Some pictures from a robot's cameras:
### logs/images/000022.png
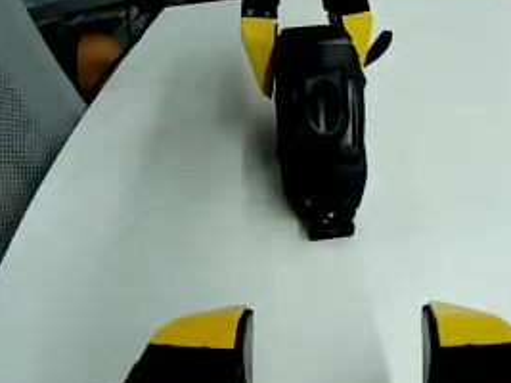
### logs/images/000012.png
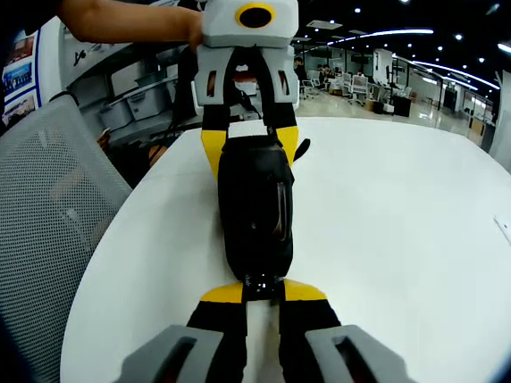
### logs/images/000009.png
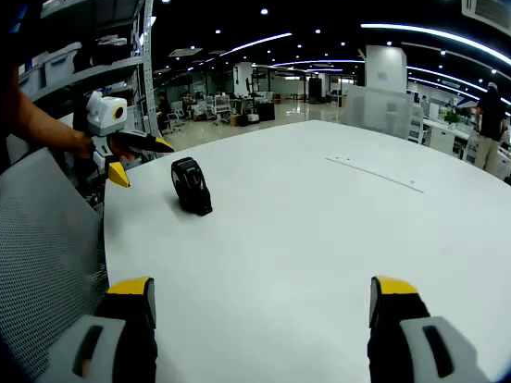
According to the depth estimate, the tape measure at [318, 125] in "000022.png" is 0.19 m from the camera.
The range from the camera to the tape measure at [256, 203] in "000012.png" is 0.10 m.
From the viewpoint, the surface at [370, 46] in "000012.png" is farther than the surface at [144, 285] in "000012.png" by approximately 3.63 m.
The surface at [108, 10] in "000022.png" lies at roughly 1.09 m from the camera.
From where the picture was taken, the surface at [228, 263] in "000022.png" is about 0.21 m away.
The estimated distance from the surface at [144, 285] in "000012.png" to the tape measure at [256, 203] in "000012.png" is 0.13 m.
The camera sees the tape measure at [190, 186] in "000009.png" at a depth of 0.33 m.
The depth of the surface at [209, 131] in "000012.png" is 0.15 m.
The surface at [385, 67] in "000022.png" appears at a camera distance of 0.34 m.
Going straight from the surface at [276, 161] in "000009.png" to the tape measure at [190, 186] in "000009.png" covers 0.28 m.
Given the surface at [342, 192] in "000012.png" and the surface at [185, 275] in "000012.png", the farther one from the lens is the surface at [342, 192] in "000012.png".
